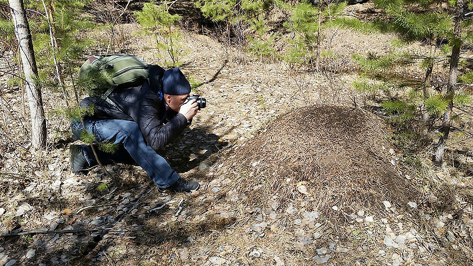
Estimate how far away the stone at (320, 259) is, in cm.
259.0
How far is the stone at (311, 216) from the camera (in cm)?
299.8
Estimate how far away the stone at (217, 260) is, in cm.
259.7
